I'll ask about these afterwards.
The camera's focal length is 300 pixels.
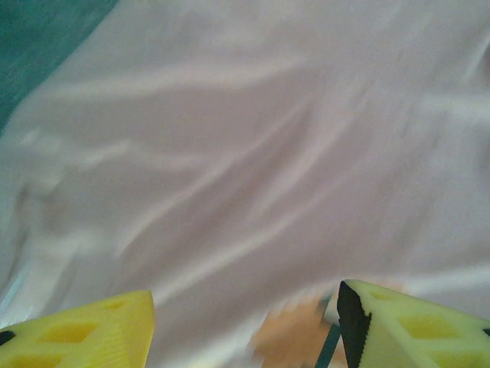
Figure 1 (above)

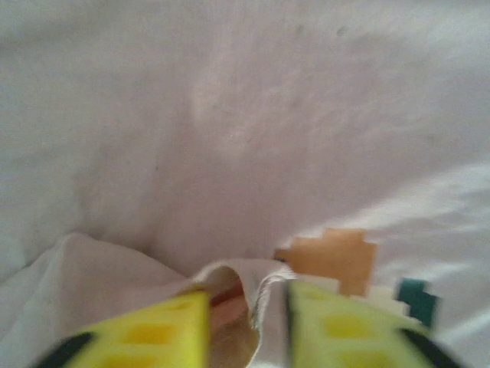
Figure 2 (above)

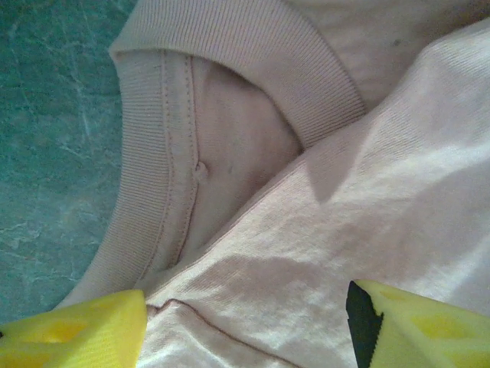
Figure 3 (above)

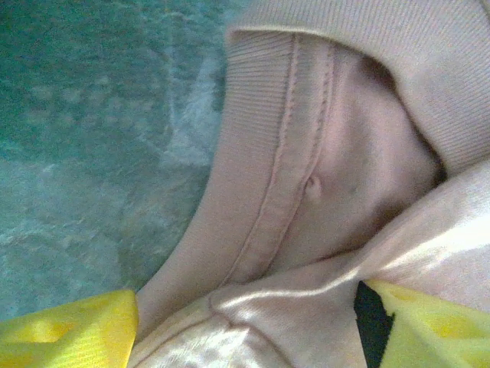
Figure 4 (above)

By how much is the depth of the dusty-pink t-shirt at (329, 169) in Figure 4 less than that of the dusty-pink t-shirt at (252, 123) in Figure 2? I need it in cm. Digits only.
5.8
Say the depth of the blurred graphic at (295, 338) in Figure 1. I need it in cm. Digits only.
17.8
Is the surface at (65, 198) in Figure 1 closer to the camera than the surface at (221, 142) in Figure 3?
no
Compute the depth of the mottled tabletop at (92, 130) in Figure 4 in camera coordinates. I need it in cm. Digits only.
8.8
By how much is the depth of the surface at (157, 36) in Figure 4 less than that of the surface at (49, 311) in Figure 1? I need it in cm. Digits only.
9.8
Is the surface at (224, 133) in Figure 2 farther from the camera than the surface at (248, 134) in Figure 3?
yes
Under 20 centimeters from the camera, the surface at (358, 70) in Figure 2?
yes
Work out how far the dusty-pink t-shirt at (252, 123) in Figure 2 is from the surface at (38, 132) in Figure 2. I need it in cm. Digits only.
10.5
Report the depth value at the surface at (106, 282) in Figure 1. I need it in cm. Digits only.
17.8
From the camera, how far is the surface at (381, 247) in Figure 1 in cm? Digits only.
17.9
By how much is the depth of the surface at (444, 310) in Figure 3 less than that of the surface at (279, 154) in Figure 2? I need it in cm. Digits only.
7.3
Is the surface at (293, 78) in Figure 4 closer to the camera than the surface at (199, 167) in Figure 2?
yes
